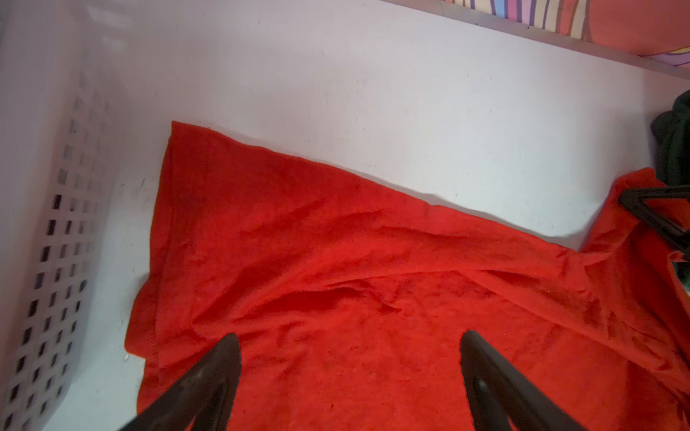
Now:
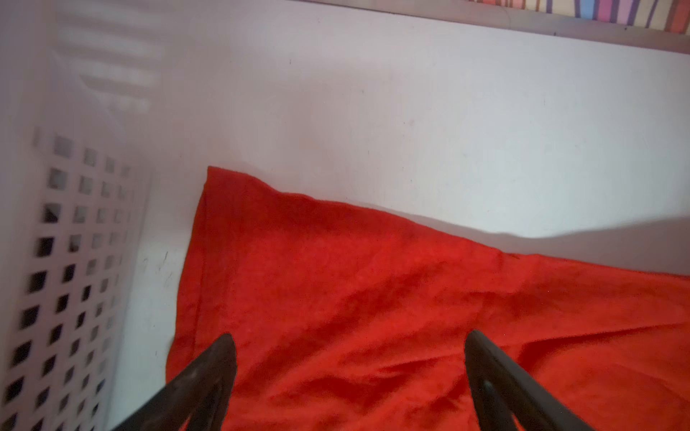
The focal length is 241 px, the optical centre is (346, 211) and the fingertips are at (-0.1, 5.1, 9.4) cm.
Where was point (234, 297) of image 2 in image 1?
[201, 236]
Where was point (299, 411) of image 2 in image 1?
[260, 326]
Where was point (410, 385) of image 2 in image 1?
[357, 296]
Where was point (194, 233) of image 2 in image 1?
[162, 184]
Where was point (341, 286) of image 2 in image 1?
[297, 224]
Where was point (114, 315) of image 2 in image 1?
[91, 243]
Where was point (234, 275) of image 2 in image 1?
[201, 218]
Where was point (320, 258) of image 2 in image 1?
[278, 202]
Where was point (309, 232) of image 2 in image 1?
[269, 179]
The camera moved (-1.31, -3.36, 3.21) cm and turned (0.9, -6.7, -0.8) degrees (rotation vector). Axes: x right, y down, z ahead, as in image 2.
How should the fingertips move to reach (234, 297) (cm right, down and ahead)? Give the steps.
Same point in image 1: (201, 236)
Lens distortion: small
With the camera's turn undone = (201, 236) rotated by (-0.9, 6.7, 0.8) degrees = (236, 237)
Parallax in y = 237 - 297 = -60 px
Pixels from centre = 237 - 211 = 26 px
Depth = (focal length * move down - pixels from centre * move ahead) / parallax = (241 * (-3.36) - 26 * 3.21) / (-60) = (-809.76 - 83.46) / (-60) = -893.22 / (-60) = 14.9 cm
Right of the camera ≈ -6.9 cm
Down from the camera ≈ 4.9 cm
From the fingertips = (right, down, depth) - fingertips = (-6.9, 4.9, 14.9) - (-0.1, 5.1, 9.4) = (-6.8, -0.2, 5.5) cm
Would closing now pinch that exact spot? no
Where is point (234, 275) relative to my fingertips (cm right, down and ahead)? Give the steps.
Same point in image 1: (201, 218)
Lens distortion: small
With the camera's turn undone = (201, 218) rotated by (-0.9, 6.7, 0.8) degrees = (237, 220)
Parallax in y = 220 - 275 = -55 px
Pixels from centre = 220 - 211 = 9 px
Depth = (focal length * move down - pixels from centre * move ahead) / parallax = (241 * (-3.36) - 9 * 3.21) / (-55) = (-809.76 - 28.89) / (-55) = -838.65 / (-55) = 15.2 cm
Right of the camera ≈ -7.1 cm
Down from the camera ≈ 3.8 cm
From the fingertips = (right, down, depth) - fingertips = (-7.1, 3.8, 15.2) - (-0.1, 5.1, 9.4) = (-7.0, -1.3, 5.8) cm
Would closing now pinch that exact spot? no
